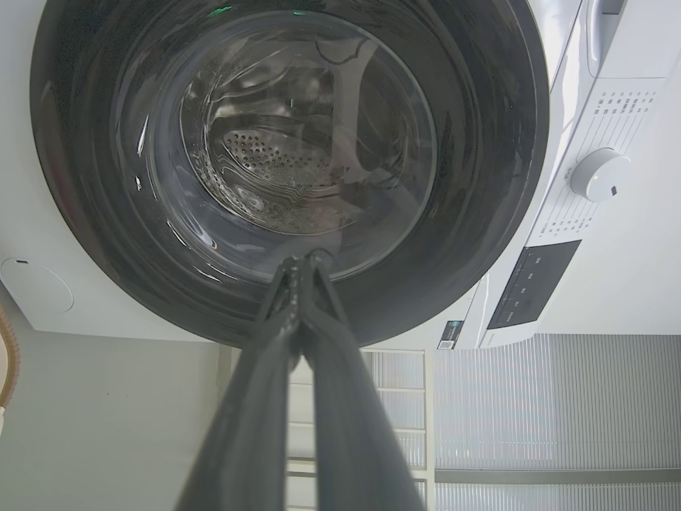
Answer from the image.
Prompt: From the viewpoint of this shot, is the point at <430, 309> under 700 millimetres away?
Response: yes

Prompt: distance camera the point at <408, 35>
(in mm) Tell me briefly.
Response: Depth: 293 millimetres.

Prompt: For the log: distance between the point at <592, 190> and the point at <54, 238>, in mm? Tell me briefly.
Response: Estimated: 681 millimetres.

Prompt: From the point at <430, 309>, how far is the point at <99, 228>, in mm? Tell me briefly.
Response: Close to 400 millimetres.

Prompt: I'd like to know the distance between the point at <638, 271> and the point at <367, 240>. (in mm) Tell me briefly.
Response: ~429 millimetres

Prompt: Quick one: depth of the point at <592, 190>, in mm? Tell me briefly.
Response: Somewhere near 409 millimetres.

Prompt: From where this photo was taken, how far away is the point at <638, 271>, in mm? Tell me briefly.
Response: Close to 548 millimetres.

